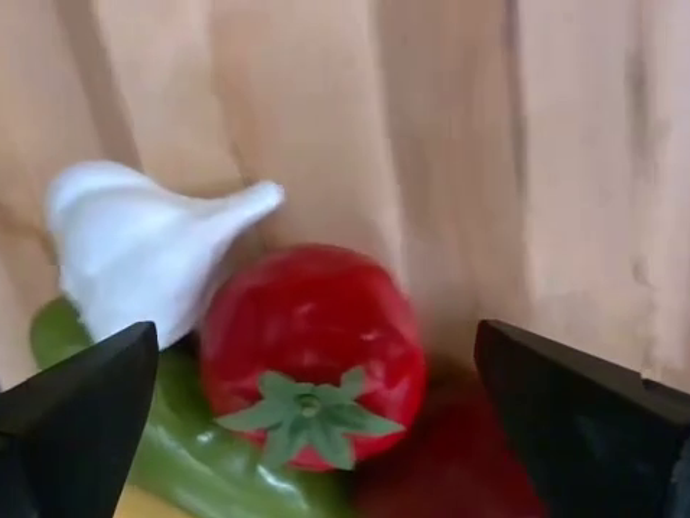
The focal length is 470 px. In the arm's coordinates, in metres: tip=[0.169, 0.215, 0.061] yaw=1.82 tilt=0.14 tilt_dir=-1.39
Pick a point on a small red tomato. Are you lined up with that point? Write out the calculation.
Small red tomato: at (312, 361)
Spot straight below the gripper: (330, 306)
Error right in the picture ≈ -0.003 m
Error up in the picture ≈ -0.013 m
Picture right, in the arm's axes = (cos(yaw), sin(yaw)) = (cos(1.82), sin(1.82)) = (-0.247, 0.969)
Picture up, in the arm's axes = (-sin(yaw), cos(yaw)) = (-0.969, -0.247)
Move = error right · picture right + error up · picture up = -0.003 · (-0.247, 0.969) + (-0.013) · (-0.969, -0.247) = (0.013, 0.000) m
Goal = tip + move = (0.169, 0.215) + (0.013, 0.000) = (0.182, 0.215) m
Length of the move = √(0.013² + 0.000²) = 0.013 m
Lined up (within 0.02 m)? 0.013 < 0.02, so yes
